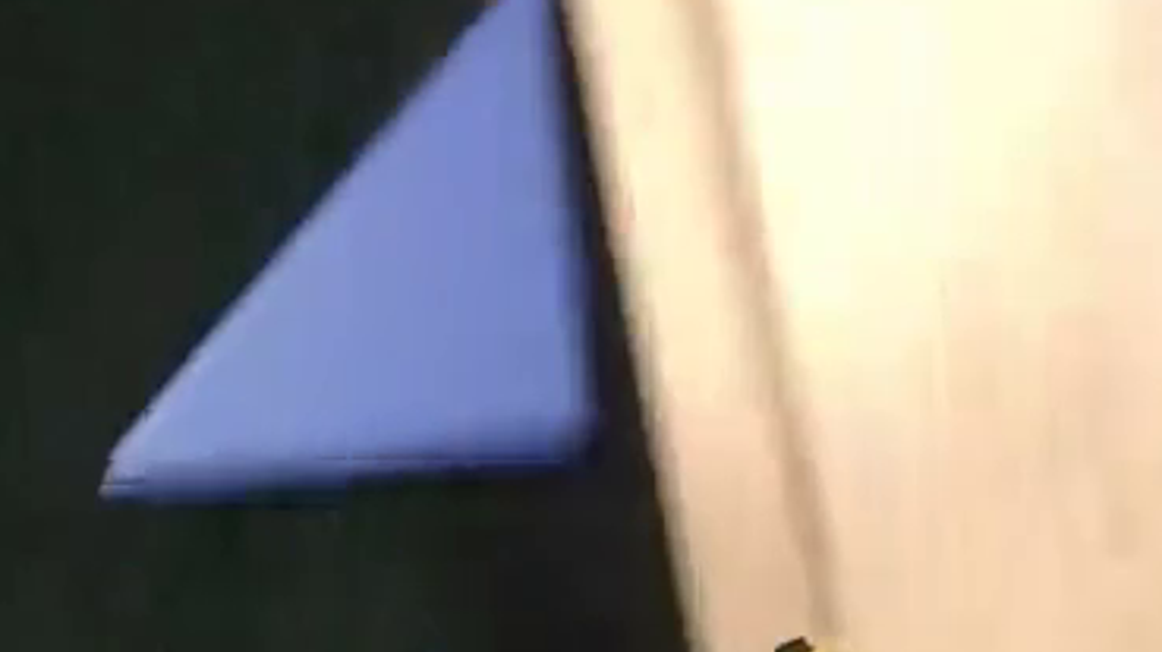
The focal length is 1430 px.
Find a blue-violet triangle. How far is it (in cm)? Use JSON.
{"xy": [407, 307], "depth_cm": 13.5}
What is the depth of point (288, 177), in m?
0.15
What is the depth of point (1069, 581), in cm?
13.6
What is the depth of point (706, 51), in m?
0.14
